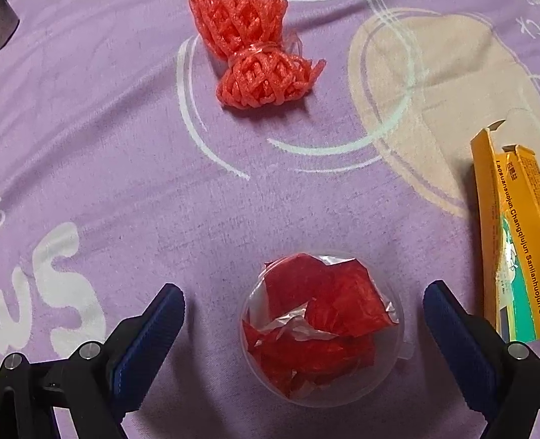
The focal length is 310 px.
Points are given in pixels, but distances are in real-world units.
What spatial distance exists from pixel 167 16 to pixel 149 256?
0.550 ft

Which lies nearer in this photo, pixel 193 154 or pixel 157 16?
pixel 193 154

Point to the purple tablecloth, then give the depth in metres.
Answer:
(102,160), 0.151 metres

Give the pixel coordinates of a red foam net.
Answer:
(253, 44)

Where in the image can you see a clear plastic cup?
(321, 327)

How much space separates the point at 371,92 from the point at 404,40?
56 mm

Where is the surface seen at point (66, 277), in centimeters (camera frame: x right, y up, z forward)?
(-10.7, -3.1, 13.6)

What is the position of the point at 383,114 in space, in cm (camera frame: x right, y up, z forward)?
(5.8, 5.4, 14.5)

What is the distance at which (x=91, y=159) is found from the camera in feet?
0.497

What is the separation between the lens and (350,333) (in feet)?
0.320

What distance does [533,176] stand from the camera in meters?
0.112

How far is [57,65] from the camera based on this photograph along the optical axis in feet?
0.583

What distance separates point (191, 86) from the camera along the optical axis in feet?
0.509

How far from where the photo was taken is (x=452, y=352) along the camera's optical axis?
8.0 centimetres

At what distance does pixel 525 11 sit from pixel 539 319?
0.999 ft

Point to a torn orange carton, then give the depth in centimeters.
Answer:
(526,236), 10.8 centimeters

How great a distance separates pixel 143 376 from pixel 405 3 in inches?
10.42

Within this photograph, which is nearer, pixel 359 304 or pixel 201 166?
pixel 359 304

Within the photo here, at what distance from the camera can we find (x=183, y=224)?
13.7 centimetres

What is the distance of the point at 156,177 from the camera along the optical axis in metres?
0.144
